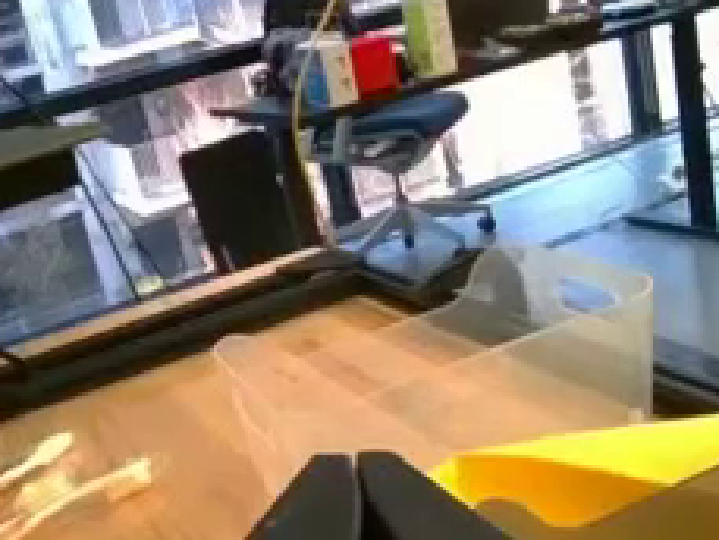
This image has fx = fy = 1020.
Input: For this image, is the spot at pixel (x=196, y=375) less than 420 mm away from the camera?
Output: No.
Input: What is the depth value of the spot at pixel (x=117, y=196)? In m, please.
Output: 3.640
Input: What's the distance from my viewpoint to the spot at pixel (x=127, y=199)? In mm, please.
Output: 3656
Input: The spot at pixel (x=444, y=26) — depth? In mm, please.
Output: 2713
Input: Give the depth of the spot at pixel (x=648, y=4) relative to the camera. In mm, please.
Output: 3043
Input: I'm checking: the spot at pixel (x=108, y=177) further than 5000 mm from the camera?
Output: No.
